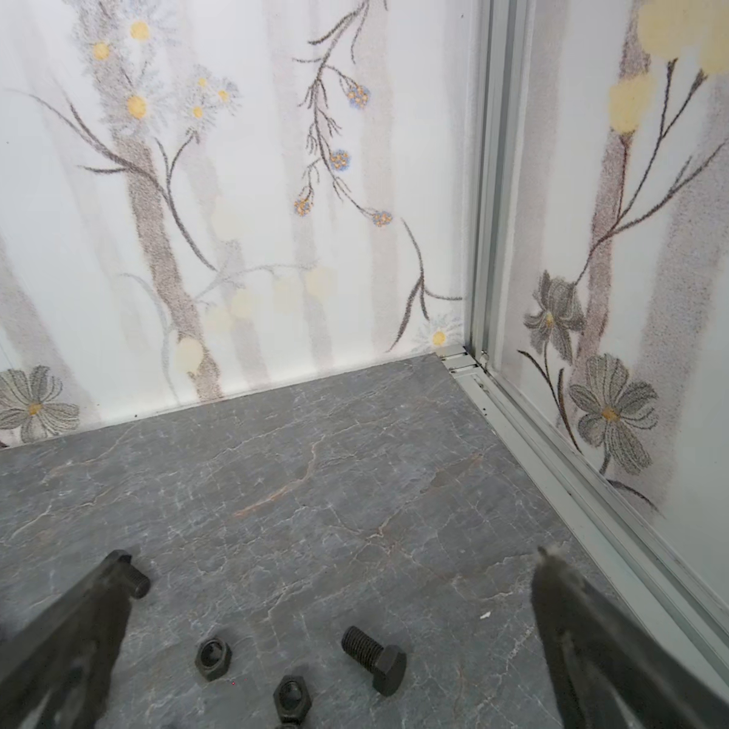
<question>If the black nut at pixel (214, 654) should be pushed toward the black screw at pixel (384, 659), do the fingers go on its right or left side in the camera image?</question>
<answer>left</answer>
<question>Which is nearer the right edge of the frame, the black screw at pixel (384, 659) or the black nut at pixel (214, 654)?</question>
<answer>the black screw</answer>
